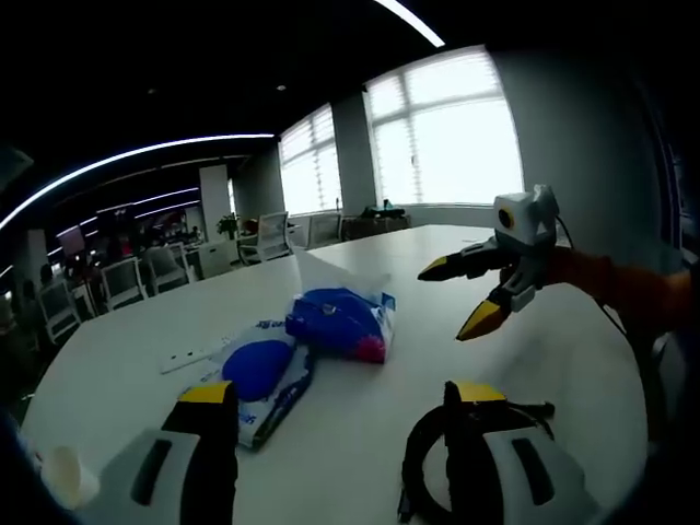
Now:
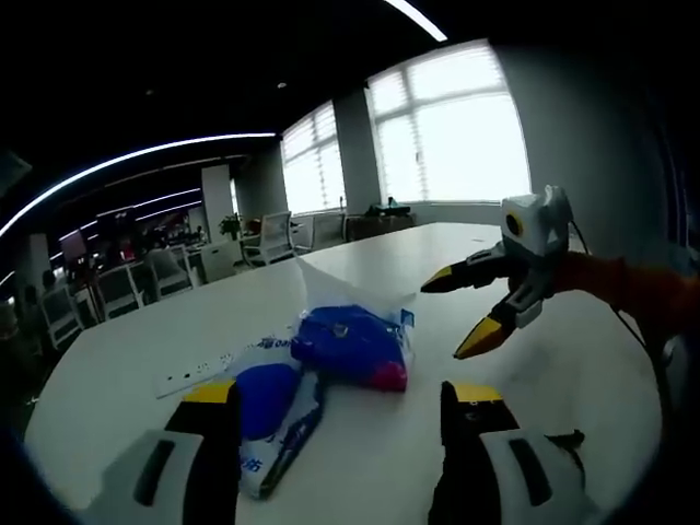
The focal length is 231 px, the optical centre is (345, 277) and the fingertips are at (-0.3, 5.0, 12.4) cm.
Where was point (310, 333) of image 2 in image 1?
[303, 311]
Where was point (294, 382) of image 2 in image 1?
[288, 355]
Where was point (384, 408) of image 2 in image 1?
[367, 376]
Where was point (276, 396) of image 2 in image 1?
[270, 366]
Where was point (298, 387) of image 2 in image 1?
[290, 359]
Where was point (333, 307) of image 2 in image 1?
[323, 289]
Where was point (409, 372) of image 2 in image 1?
[388, 347]
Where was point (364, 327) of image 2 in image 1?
[350, 306]
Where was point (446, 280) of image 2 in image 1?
[441, 269]
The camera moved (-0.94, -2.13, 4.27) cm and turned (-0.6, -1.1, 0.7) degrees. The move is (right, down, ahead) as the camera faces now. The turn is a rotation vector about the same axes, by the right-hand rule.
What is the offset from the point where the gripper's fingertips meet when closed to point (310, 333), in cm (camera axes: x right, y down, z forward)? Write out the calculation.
Match in image 1: (303, 311)
Lens distortion: small
With the camera's turn undone = (303, 311) rotated by (0.6, 1.1, -0.7) degrees = (308, 309)
Shift in y = 309 - 333 = -24 px
Pixels from centre = 309 - 277 = 32 px
Depth = (focal length × move down - pixels from centre × move ahead) / shift = (231 × (-2.13) - 32 × 4.27) / (-24) = (-492.03 - 136.64) / (-24) = -628.67 / (-24) = 26.2 cm
Right of the camera ≈ -4.1 cm
Down from the camera ≈ 6.6 cm
From the fingertips = (right, down, depth) - fingertips = (-4.1, 6.6, 26.2) - (-0.3, 5.0, 12.4) = (-3.8, 1.6, 13.8) cm
Would closing now pinch that exact spot? no
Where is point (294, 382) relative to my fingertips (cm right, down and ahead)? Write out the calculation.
Match in image 1: (288, 355)
Lens distortion: too large to triangulate
Depth by eye ≈ 24.0 cm
Right of the camera ≈ -5.8 cm
Down from the camera ≈ 12.0 cm
From the fingertips = (right, down, depth) - fingertips = (-5.8, 12.0, 24.0) - (-0.3, 5.0, 12.4) = (-5.5, 7.0, 11.6) cm
Would closing now pinch that exact spot? no
